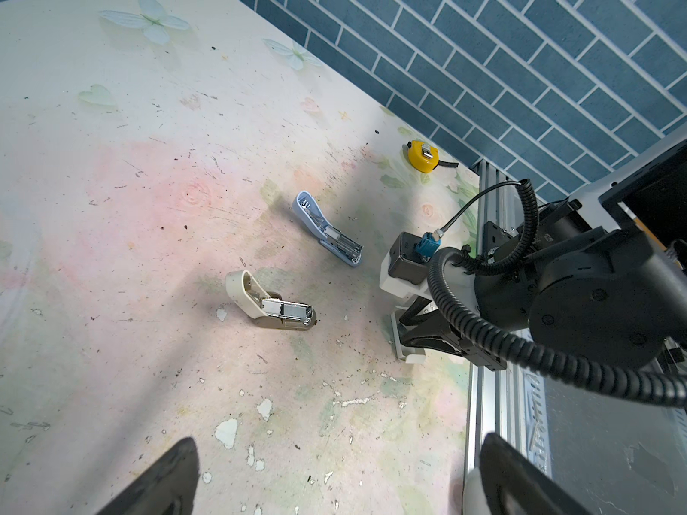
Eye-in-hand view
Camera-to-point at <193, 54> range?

45.5 cm

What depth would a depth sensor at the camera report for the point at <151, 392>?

22.5 cm

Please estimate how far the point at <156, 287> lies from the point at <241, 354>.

9.9 cm

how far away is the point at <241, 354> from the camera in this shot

26.8 cm

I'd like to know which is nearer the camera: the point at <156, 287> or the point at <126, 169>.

The point at <156, 287>

